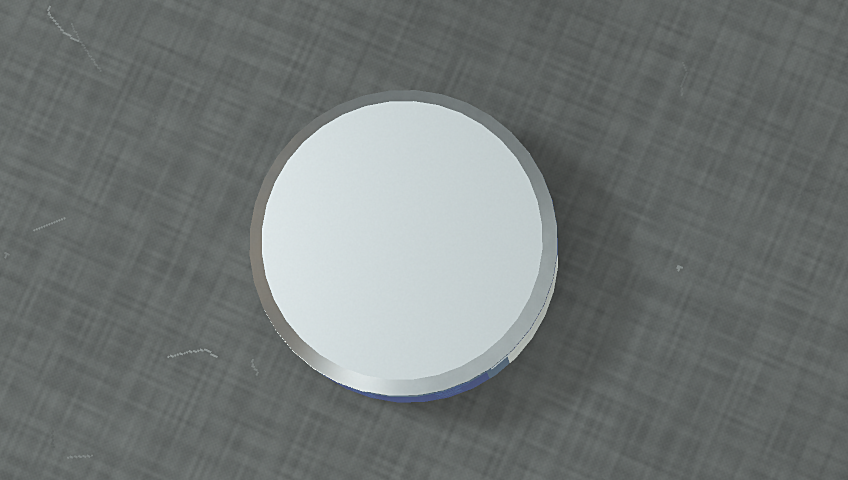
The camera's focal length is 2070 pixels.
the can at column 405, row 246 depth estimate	56.6cm
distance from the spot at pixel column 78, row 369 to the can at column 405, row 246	10.8cm
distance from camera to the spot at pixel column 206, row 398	59.9cm
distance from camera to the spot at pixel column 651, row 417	58.9cm
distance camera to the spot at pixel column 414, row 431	59.3cm
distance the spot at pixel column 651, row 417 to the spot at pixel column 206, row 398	12.8cm
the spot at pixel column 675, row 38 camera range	60.5cm
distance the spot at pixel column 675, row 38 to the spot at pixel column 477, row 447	13.2cm
